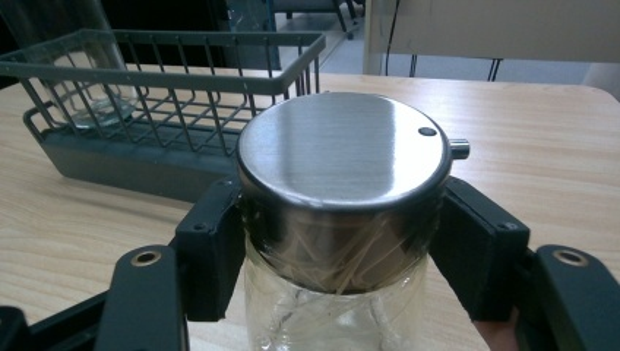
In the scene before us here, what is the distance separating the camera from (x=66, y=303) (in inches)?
7.21

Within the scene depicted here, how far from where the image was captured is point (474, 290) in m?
0.072

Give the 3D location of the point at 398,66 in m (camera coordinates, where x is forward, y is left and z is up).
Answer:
(2.110, -0.593, 0.722)

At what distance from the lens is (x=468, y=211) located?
7.4 centimetres

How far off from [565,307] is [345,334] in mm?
43

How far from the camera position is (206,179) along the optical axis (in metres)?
0.221

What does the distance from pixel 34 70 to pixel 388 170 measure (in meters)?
0.261

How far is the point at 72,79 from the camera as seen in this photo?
0.207m

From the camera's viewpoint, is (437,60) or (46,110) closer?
(46,110)

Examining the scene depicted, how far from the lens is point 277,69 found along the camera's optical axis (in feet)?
6.693

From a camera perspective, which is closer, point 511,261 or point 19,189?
point 511,261

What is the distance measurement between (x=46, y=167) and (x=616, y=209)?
46.5cm

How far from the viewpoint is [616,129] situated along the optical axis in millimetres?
288

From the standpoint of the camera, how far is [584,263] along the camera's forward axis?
0.198ft

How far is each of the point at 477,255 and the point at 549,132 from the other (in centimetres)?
29.3

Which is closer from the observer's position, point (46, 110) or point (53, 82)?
point (53, 82)

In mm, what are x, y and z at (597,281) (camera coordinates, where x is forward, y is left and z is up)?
(56, -51, -19)
